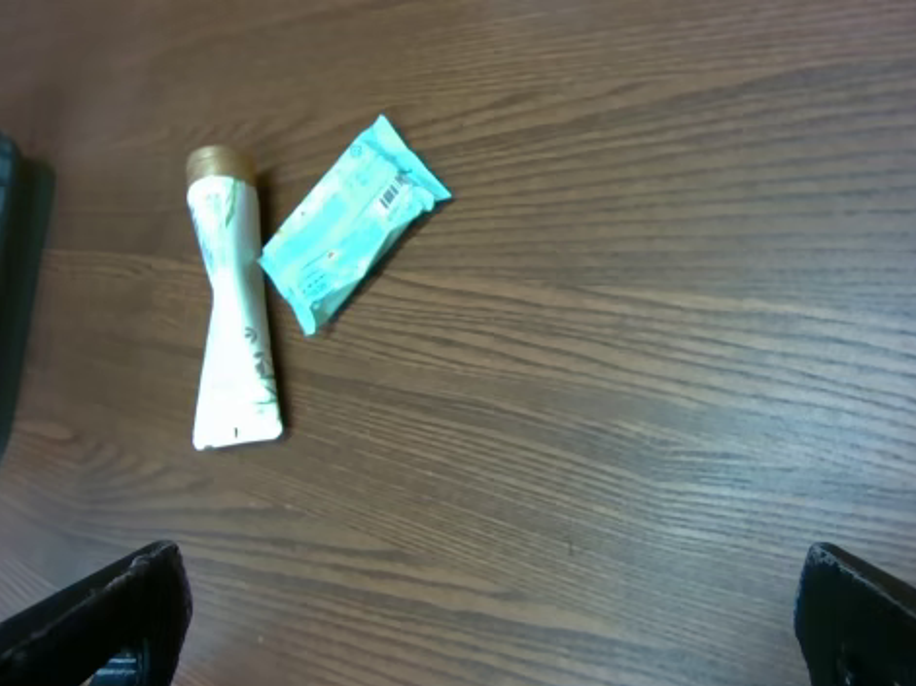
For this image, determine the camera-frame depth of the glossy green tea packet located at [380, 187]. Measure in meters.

roughly 0.401 m

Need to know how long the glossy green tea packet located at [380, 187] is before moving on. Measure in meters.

roughly 0.125 m

